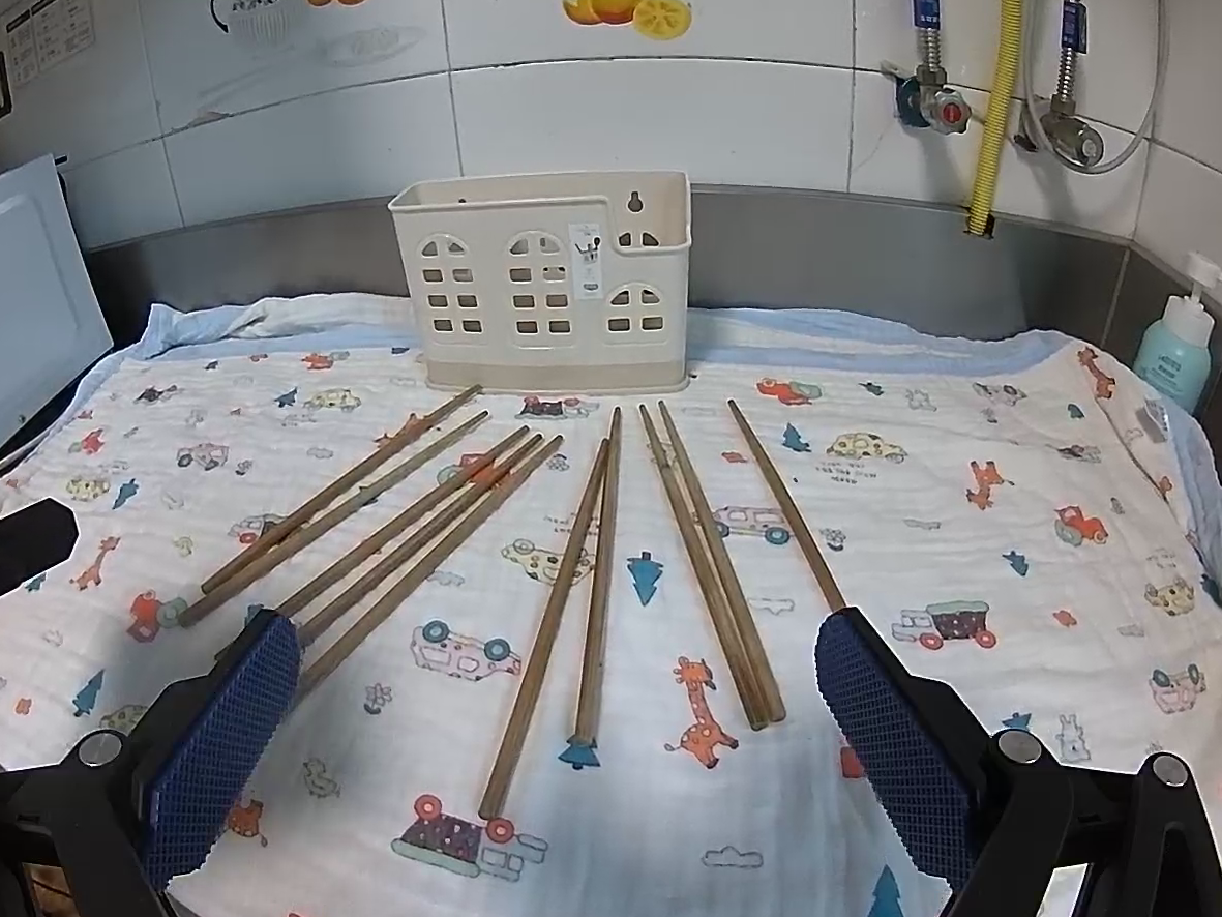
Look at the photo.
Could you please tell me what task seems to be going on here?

Tidying up chopsticks

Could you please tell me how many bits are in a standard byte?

Eight bits

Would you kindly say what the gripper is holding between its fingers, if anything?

Nothing

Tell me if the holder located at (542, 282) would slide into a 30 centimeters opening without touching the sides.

yep

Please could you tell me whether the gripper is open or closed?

Open

